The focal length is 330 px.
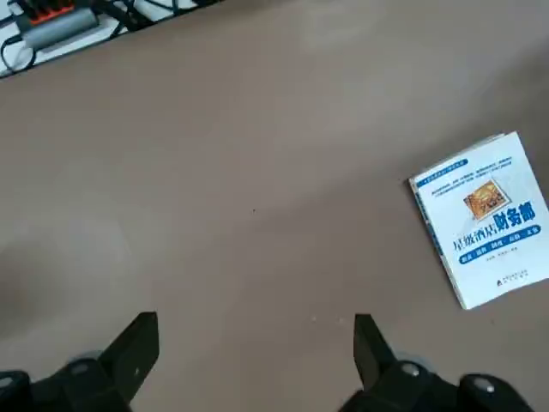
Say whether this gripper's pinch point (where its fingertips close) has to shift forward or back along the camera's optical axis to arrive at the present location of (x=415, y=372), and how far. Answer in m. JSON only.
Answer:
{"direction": "back", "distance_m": 0.063}

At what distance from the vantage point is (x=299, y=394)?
1.723 feet

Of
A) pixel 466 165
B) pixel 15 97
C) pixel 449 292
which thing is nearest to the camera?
pixel 15 97

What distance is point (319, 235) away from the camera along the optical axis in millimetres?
514

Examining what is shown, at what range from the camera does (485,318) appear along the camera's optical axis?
0.562m

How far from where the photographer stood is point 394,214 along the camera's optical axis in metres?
0.529

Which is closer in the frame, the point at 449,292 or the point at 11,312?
the point at 11,312

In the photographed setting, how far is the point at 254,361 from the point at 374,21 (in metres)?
0.559

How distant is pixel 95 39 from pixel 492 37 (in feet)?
2.012

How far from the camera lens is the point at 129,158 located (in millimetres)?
472

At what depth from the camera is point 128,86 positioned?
18.36 inches

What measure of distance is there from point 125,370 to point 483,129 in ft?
2.023

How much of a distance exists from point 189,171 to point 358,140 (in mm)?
262

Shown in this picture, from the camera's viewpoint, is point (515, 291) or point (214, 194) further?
point (515, 291)

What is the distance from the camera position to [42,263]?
18.22 inches

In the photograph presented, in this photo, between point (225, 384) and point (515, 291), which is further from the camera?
point (515, 291)

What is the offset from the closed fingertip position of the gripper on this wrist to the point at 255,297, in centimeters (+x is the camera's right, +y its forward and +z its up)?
(-2.4, 35.1, -8.1)

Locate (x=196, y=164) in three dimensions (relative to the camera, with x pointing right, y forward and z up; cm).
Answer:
(-11.7, 48.5, 6.8)

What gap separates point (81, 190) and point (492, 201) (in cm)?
61.9

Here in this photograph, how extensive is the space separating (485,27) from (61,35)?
643 mm

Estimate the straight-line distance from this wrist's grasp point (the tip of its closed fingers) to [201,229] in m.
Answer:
0.351

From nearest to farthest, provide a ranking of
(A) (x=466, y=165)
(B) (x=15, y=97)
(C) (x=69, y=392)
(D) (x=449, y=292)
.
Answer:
(C) (x=69, y=392)
(B) (x=15, y=97)
(A) (x=466, y=165)
(D) (x=449, y=292)

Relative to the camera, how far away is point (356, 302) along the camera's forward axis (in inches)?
20.77

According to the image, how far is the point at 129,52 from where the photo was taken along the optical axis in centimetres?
46.4

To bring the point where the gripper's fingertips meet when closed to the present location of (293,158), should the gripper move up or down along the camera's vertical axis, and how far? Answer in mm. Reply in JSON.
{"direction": "up", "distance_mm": 130}

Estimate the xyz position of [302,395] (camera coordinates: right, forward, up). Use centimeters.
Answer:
(4.2, 52.6, -29.4)

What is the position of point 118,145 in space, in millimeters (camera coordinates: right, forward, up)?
(-223, 469, 92)
